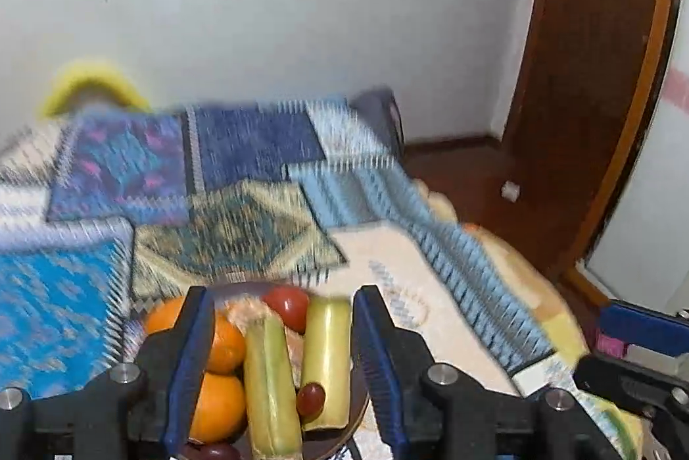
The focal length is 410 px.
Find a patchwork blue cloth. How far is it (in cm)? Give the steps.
Location: (238, 142)
Endpoints: (196, 149), (318, 142)
Size in the image = √((318 - 196)² + (149 - 142)²) = 122 px
Real size ≈ 19.4 cm
Distance = focal length · real size / size in the image = 410 · 19.4 / 122 = 65.2 cm
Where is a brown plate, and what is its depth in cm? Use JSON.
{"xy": [319, 445], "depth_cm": 25.0}
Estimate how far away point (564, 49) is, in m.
1.559
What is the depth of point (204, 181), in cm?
56.6
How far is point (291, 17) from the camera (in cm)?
136.8
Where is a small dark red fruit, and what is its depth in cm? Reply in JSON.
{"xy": [311, 395], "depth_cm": 24.3}
